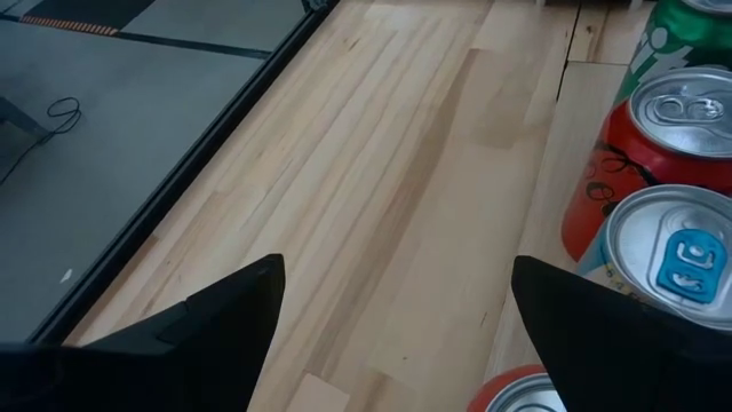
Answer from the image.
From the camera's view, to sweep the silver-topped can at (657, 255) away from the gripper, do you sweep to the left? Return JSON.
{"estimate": "no"}
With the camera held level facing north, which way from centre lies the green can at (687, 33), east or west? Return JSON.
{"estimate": "east"}
